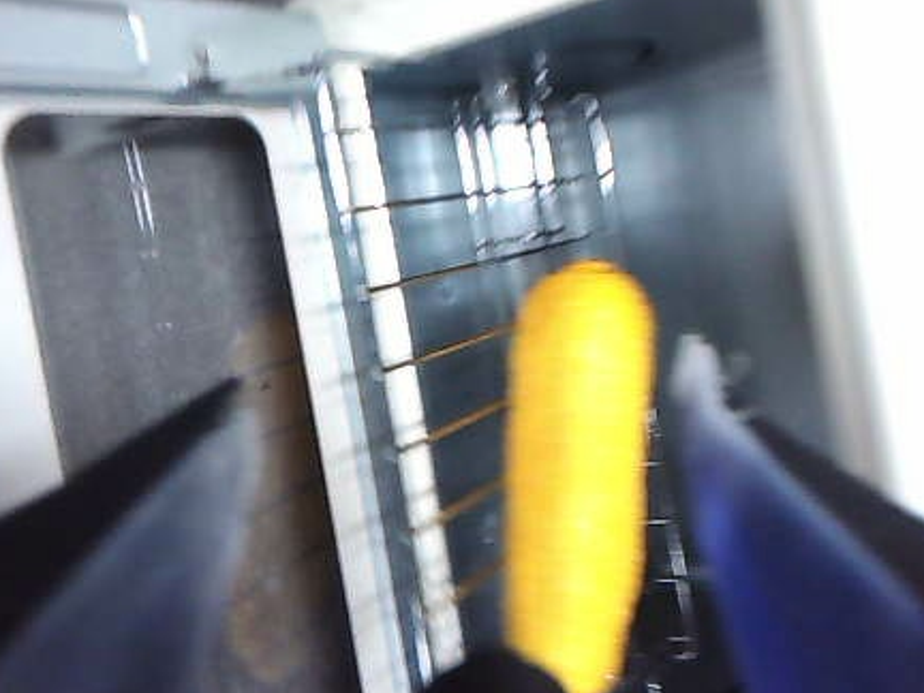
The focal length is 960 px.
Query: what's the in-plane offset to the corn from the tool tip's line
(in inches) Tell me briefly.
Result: 1.2 in right and 4.3 in down to line up with the corn.
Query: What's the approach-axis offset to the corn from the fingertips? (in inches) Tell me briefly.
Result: Around 5.1 in to go.
